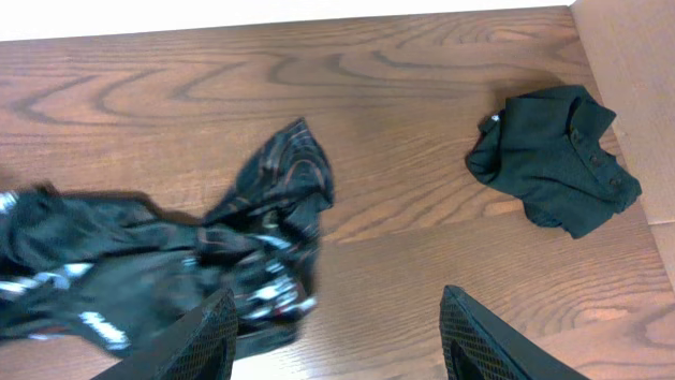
**Q: distance between the spot at pixel column 16, row 133 and the spot at pixel column 353, row 355?
(A) 0.316 m (B) 0.525 m**
(B)

**Depth reading at the spot at pixel column 16, row 133?
(A) 0.448 m (B) 0.284 m (C) 0.181 m**
(A)

**How far is the spot at pixel column 34, row 248 from me, looking through this camera?
(A) 0.265 m (B) 0.415 m**
(B)

**Under 0.8 m from the camera, the spot at pixel column 353, row 355?
(A) Yes (B) No**
(A)

**What's the distance to the spot at pixel column 348, row 274 from the camera position?
(A) 0.471 m (B) 0.116 m (C) 0.233 m**
(A)

**Can you tell how far the spot at pixel column 58, row 361 is from the camera?
(A) 0.225 m (B) 0.402 m (C) 0.126 m**
(B)

**How far would I have to move to get from the spot at pixel column 58, row 361 to the spot at pixel column 171, row 214 in a straight line?
(A) 0.446 m (B) 0.139 m (C) 0.303 m (D) 0.205 m**
(D)

